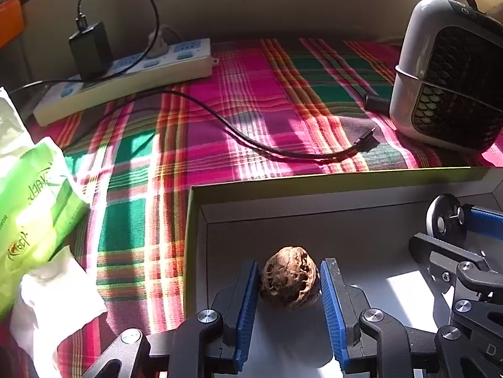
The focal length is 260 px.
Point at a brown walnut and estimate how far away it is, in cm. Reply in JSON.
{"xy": [289, 283], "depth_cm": 10.6}
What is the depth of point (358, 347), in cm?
6.7
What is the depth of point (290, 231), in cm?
14.9
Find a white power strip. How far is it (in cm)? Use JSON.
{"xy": [125, 77], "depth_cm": 22.1}
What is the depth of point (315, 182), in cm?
13.4
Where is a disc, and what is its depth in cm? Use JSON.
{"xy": [445, 216], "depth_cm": 13.5}
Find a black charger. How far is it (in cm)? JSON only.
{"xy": [91, 50], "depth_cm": 19.3}
